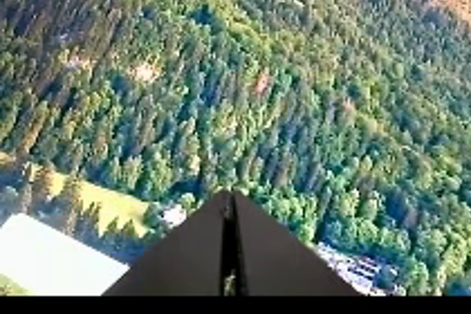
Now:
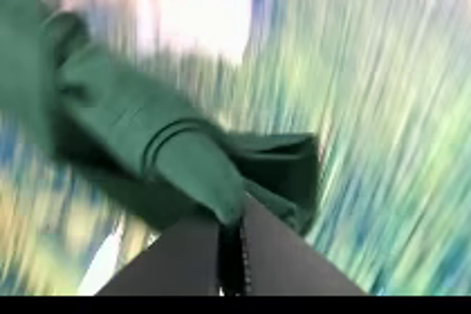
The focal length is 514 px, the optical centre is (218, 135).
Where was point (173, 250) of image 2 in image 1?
on the gripper
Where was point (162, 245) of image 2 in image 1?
on the gripper
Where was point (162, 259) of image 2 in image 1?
on the gripper
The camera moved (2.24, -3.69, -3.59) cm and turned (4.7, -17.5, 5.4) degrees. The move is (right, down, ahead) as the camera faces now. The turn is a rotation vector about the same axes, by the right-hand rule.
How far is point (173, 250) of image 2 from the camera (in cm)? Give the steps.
Same point in image 1: it moves with the camera, so can't triangulate
Depth by eye: about 14.0 cm
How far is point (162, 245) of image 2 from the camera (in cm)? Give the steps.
Same point in image 1: it moves with the camera, so can't triangulate
Depth by eye: about 13.9 cm
